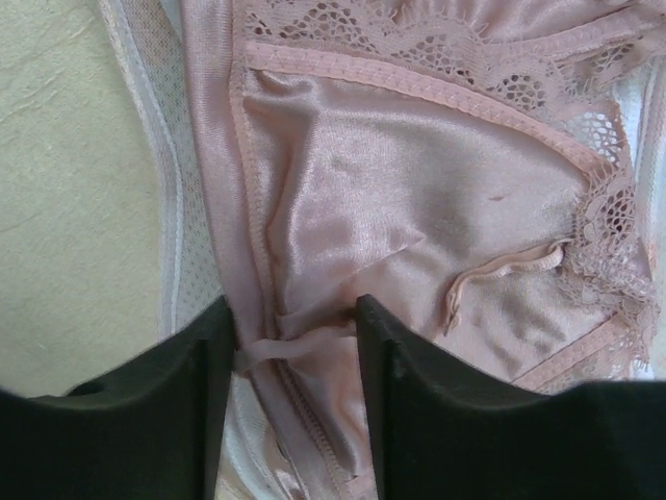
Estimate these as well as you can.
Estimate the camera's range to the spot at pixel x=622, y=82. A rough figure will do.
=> 16 cm
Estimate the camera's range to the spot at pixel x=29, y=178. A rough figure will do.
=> 15 cm
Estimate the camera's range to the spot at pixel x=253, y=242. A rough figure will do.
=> 13 cm
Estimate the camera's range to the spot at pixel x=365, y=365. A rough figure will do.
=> 13 cm
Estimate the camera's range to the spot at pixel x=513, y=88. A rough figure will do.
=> 14 cm
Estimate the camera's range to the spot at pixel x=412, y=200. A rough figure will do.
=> 14 cm
